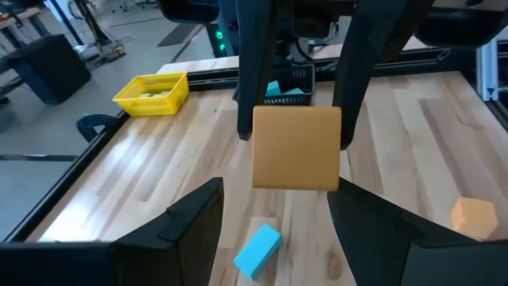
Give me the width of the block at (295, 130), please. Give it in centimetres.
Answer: 3.4 centimetres.
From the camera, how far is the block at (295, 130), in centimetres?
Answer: 10.0 centimetres.
